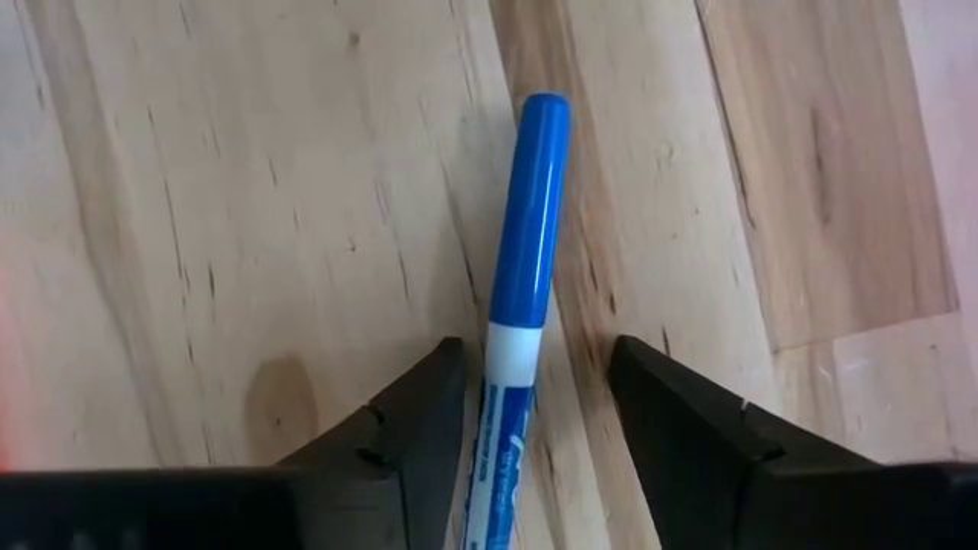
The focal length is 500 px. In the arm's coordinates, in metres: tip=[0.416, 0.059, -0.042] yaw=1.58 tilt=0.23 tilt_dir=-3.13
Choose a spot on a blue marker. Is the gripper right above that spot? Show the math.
Blue marker: pixel (521, 229)
Where the gripper would land: (547, 356)
Error right in the image ≈ -0.006 m
Error up in the image ≈ 0.028 m
Image right, in the arm's axes = (cos(yaw), sin(yaw)) = (cos(1.58), sin(1.58)) = (-0.009, 1.000)
Image up, in the arm's axes = (-sin(yaw), cos(yaw)) = (-1.000, -0.009)
Move = error right × image right + error up × image up = -0.006 × (-0.009, 1.000) + 0.028 × (-1.000, -0.009) = (-0.028, -0.006) m
New position = tip + move = (0.416, 0.059) + (-0.028, -0.006) = (0.388, 0.053) m
Length of the move = √((-0.028)² + (-0.006)²) = 0.029 m
Lined up (within 0.02 m)? 0.029 ≥ 0.02, so no
